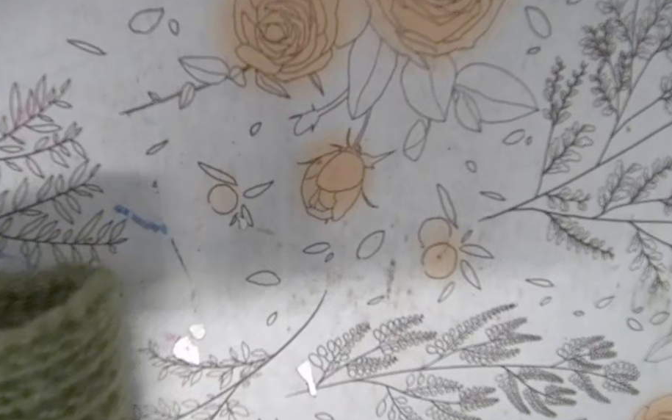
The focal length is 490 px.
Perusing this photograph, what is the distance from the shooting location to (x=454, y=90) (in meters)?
0.137

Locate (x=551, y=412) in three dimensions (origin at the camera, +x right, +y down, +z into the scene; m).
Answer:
(0.067, 0.060, 0.167)

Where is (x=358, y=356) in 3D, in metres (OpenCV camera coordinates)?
(0.005, 0.039, 0.144)

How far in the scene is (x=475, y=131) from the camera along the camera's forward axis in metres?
0.141

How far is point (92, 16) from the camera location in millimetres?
108

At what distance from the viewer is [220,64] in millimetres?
118

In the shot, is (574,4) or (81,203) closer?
(81,203)

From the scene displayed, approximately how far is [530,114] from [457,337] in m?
0.063

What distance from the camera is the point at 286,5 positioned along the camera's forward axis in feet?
0.394

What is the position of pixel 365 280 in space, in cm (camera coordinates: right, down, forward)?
(0.7, 1.8, 14.0)

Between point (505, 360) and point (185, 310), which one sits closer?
point (185, 310)

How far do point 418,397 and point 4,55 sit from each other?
0.460 ft

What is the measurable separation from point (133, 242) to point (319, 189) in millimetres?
50

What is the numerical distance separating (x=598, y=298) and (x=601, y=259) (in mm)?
12

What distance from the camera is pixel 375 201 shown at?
0.137m

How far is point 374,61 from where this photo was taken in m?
0.129

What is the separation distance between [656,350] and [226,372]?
13.7cm

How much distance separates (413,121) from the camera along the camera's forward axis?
13.5 cm

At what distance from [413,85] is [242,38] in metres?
0.046

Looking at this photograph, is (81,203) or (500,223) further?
(500,223)

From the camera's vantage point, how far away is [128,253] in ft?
0.396
